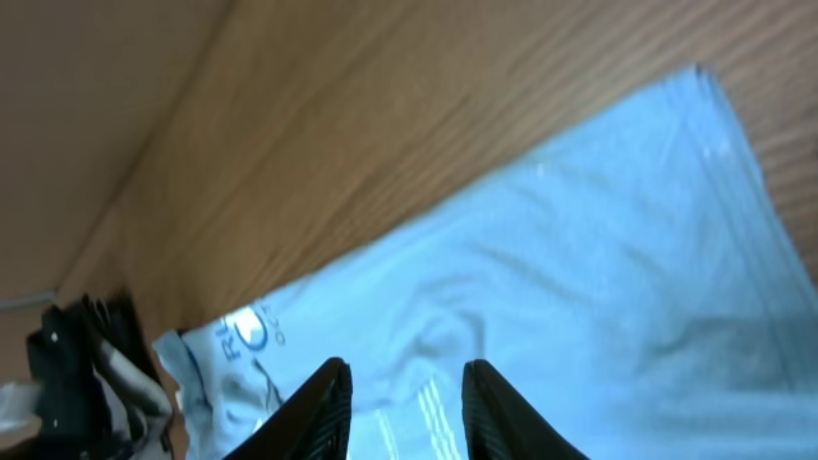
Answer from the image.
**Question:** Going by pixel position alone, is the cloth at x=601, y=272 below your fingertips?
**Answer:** no

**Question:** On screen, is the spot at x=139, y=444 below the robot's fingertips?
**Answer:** yes

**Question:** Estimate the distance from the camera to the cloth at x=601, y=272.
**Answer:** 25.9 cm

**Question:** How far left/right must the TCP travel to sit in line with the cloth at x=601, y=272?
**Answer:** 12.2 cm right

